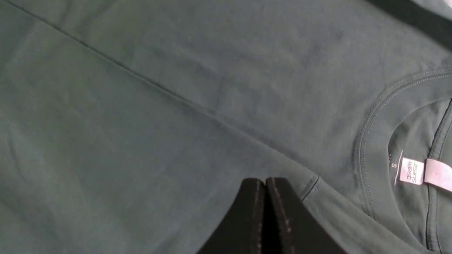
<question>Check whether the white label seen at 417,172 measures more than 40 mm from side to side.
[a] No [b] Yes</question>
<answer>[a] No</answer>
